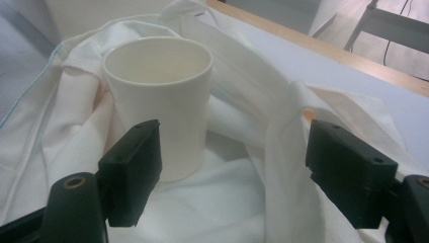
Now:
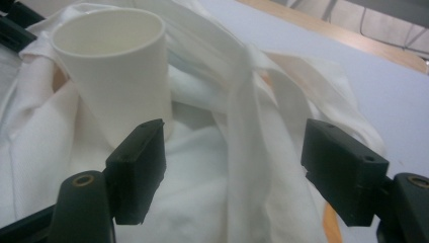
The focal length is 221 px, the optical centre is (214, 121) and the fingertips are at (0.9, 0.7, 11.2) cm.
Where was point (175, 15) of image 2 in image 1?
[219, 46]
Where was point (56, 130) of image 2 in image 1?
[91, 149]
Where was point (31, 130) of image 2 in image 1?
[68, 147]
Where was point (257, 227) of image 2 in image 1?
out of view
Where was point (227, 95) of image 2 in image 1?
[265, 129]
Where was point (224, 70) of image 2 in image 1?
[262, 103]
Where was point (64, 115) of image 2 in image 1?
[100, 135]
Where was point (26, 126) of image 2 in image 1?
[63, 143]
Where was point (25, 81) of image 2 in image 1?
[68, 96]
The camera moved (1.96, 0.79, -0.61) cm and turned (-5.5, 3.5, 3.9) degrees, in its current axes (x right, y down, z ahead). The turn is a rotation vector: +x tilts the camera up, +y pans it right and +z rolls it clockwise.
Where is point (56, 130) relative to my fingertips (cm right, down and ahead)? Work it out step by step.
In image 1: (91, 149)
Lens distortion: small
Without the rotation = (91, 149) rotated by (5.5, -3.5, -3.9) degrees = (76, 137)
Shift in x = 76 - 56 = 20 px
Pixels from centre = 76 - 214 = -138 px
Depth = (focal length * move right - pixels from centre * move ahead) / shift = (221 * 1.96 - (-138) * (-0.61)) / 20 = (433.16 - 84.18) / 20 = 348.98 / 20 = 17.4 cm
Right of the camera: about -12.6 cm
Down from the camera: about 0.7 cm
From the fingertips = (right, down, depth) - fingertips = (-12.6, 0.7, 17.4) - (0.9, 0.7, 11.2) = (-13.5, 0.0, 6.2) cm
Between the fingers? no
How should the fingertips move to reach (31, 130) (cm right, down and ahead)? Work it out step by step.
In image 1: (68, 147)
Lens distortion: small
Without the rotation = (68, 147) rotated by (5.5, -3.5, -3.9) degrees = (51, 137)
Shift in x = 51 - 31 = 20 px
Pixels from centre = 51 - 214 = -163 px
Depth = (focal length * move right - pixels from centre * move ahead) / shift = (221 * 1.96 - (-163) * (-0.61)) / 20 = (433.16 - 99.43) / 20 = 333.73 / 20 = 16.7 cm
Right of the camera = (x - centre x) * depth / focal length = (31 - 214) * 16.7 / 221 = -13.8 cm
Down from the camera = (y - centre y) * depth / focal length = (130 - 121) * 16.7 / 221 = 0.7 cm
From the fingertips = (right, down, depth) - fingertips = (-13.8, 0.7, 16.7) - (0.9, 0.7, 11.2) = (-14.7, 0.0, 5.5) cm
Between the fingers? no
